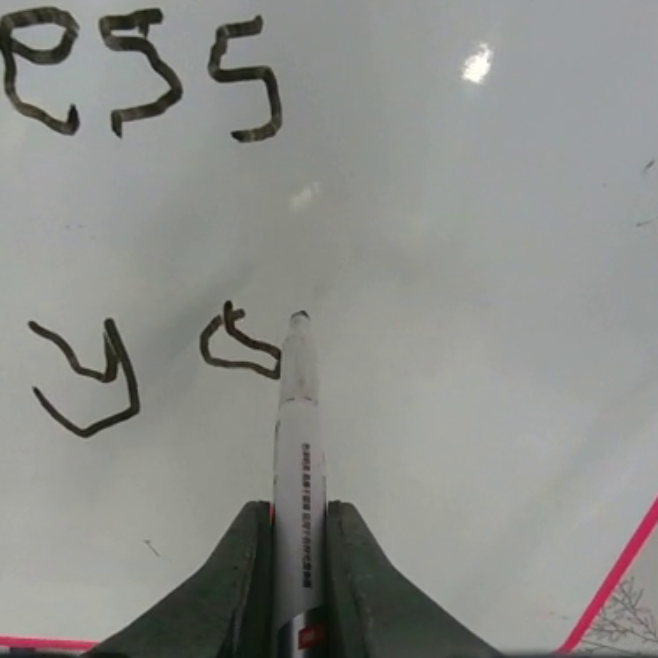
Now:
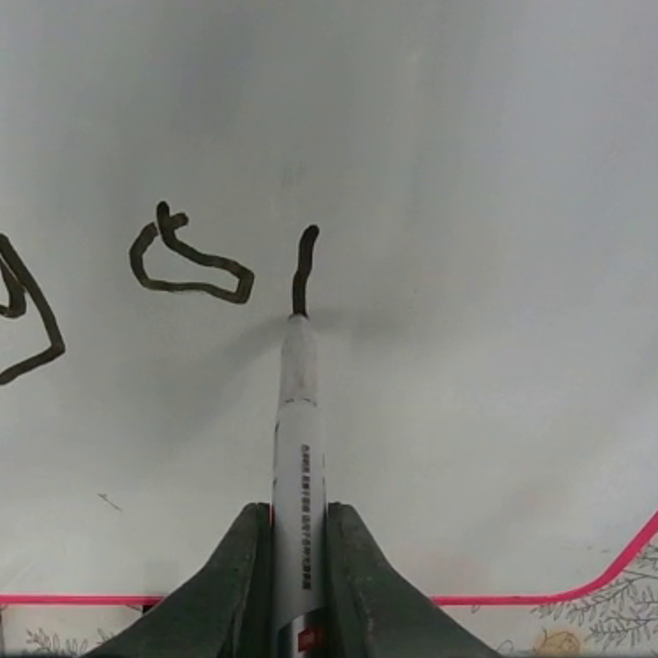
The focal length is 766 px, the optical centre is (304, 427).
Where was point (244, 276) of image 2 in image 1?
[281, 357]
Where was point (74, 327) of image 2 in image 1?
[150, 392]
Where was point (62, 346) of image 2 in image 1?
[138, 407]
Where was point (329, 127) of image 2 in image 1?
[349, 254]
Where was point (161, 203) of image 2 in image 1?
[227, 301]
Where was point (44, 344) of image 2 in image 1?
[125, 405]
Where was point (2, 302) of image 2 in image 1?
[100, 370]
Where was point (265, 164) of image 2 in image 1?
[303, 277]
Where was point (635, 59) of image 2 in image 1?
[553, 217]
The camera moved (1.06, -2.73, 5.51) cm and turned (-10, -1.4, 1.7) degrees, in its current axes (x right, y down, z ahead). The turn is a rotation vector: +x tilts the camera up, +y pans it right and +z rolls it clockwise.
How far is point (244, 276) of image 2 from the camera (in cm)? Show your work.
In image 1: (281, 357)
Lens distortion: small
With the camera's turn undone = (281, 357) rotated by (10, 1.4, -1.7) degrees = (295, 219)
Parallax in y = 219 − 276 = -57 px
Pixels from centre = 219 − 427 = -208 px
Depth = (focal length × move down − pixels from centre × move ahead) / parallax = (766 × (-2.73) − (-208) × 5.51) / (-57) = (-2091.18 − (-1146.08)) / (-57) = -945.1 / (-57) = 16.6 cm
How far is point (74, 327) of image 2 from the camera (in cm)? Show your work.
In image 1: (150, 392)
Lens distortion: small
With the camera's turn undone = (150, 392) rotated by (10, 1.4, -1.7) degrees = (163, 261)
Parallax in x = 163 − 74 = 89 px
Pixels from centre = 163 − 304 = -141 px
Depth = (focal length × move right − pixels from centre × move ahead) / parallax = (766 × 1.06 − (-141) × 5.51) / 89 = (811.96 − (-776.91)) / 89 = 1588.87 / 89 = 17.9 cm
